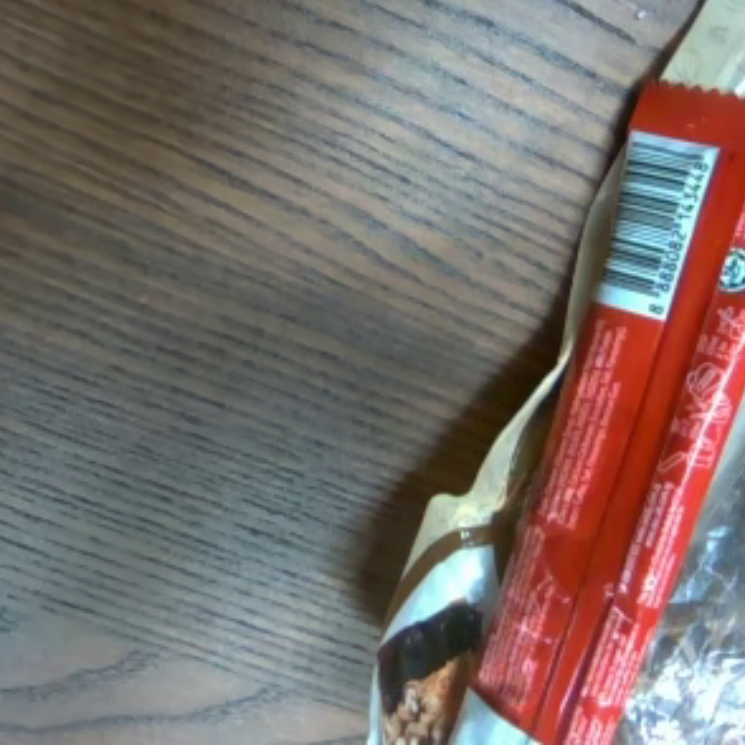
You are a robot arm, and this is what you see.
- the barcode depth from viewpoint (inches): 5.9
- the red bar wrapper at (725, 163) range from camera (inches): 5.7
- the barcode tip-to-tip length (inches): 1.3
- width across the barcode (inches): 0.5
